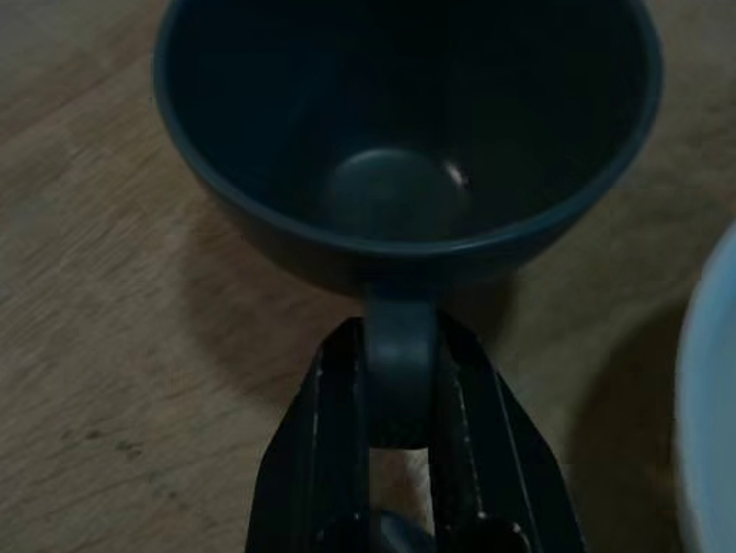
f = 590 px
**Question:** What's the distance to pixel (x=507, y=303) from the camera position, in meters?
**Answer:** Along the camera's viewing axis, pixel (x=507, y=303) is 0.18 meters out.

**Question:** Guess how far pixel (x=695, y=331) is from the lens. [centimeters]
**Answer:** Relative to the camera, pixel (x=695, y=331) sits at a depth of 11 centimeters.

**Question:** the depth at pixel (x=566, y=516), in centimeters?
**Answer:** Seen from the camera, pixel (x=566, y=516) lies at a depth of 7 centimeters.

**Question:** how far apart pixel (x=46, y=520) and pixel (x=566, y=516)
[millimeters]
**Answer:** In the real scene, pixel (x=46, y=520) and pixel (x=566, y=516) are separated by 132 millimeters, point to point.

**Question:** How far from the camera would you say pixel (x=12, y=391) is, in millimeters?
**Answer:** The distance between the lens and pixel (x=12, y=391) is 158 millimeters.

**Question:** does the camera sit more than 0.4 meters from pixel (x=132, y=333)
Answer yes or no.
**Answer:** no

